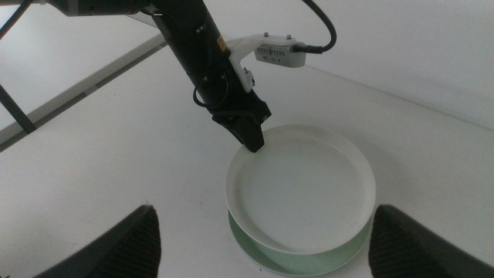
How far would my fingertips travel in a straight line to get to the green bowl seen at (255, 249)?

Around 0.342 metres, I'd say.

